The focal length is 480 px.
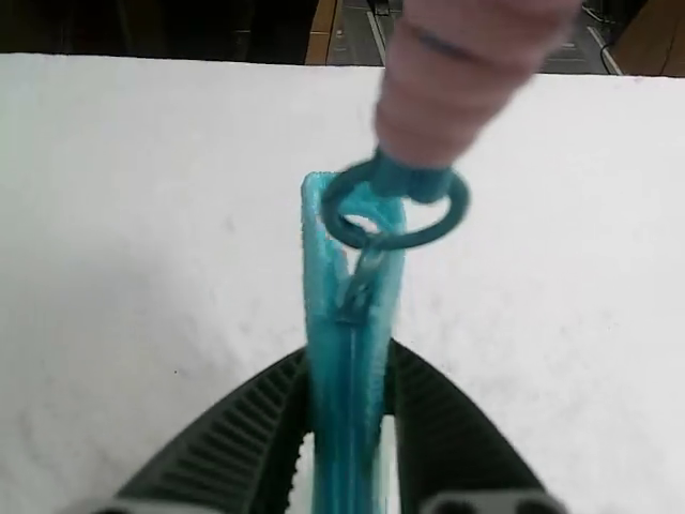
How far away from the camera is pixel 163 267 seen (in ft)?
1.104

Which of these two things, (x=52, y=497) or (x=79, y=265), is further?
(x=79, y=265)

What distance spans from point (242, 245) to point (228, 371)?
93mm

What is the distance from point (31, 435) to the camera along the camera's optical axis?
273 mm

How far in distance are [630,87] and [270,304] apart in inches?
17.68

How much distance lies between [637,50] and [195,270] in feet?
6.406

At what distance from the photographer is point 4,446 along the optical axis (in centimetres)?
26.8

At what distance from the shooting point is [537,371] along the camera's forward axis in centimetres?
33.6

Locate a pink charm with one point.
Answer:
[460,75]

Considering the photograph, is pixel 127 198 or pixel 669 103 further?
pixel 669 103

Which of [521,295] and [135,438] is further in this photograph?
[521,295]

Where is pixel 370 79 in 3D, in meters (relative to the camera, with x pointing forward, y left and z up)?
(0.462, -0.028, 0.170)

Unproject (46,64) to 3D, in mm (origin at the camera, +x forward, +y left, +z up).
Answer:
(413, 252, 165)

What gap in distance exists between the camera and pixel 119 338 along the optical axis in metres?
0.308

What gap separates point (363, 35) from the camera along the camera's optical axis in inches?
61.85

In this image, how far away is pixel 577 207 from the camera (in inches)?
16.43

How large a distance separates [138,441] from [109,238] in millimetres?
143

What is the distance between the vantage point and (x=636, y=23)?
68.02 inches
